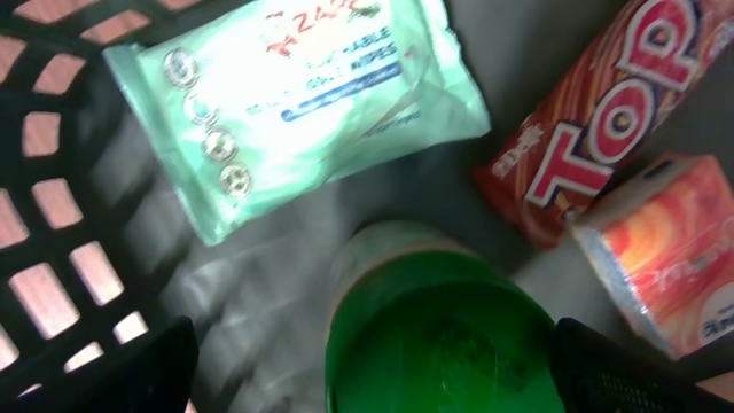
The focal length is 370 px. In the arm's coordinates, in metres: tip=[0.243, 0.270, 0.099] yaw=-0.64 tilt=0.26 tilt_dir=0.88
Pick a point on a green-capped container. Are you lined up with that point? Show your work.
Green-capped container: at (442, 337)
Going straight down, the gripper lands at: (366, 338)
Gap right in the picture ≈ 0.017 m
Gap up in the picture ≈ 0.006 m
Picture right, in the arm's axes = (cos(yaw), sin(yaw)) = (cos(-0.64), sin(-0.64)) = (0.802, -0.597)
Picture up, in the arm's axes = (-sin(yaw), cos(yaw)) = (0.597, 0.802)
Move = gap right × picture right + gap up × picture up = 0.017 × (0.802, -0.597) + 0.006 × (0.597, 0.802) = (0.017, -0.005) m
New position = tip + move = (0.243, 0.270) + (0.017, -0.005) = (0.260, 0.265) m
Distance to move = √(0.017² + (-0.005)²) = 0.018 m
Lined up (within 0.02 m)? 0.018 < 0.02, so yes
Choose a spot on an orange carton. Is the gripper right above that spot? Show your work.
Orange carton: at (671, 252)
Going straight down, the gripper lands at: (366, 338)
Gap right in the picture ≈ 0.120 m
Gap up in the picture ≈ 0.007 m
Picture right, in the arm's axes = (cos(yaw), sin(yaw)) = (cos(-0.64), sin(-0.64)) = (0.802, -0.597)
Picture up, in the arm's axes = (-sin(yaw), cos(yaw)) = (0.597, 0.802)
Move = gap right × picture right + gap up × picture up = 0.120 × (0.802, -0.597) + 0.007 × (0.597, 0.802) = (0.100, -0.066) m
New position = tip + move = (0.243, 0.270) + (0.100, -0.066) = (0.343, 0.204) m
Distance to move = √(0.100² + (-0.066)²) = 0.120 m
Lined up (within 0.02 m)? 0.120 ≥ 0.02, so no
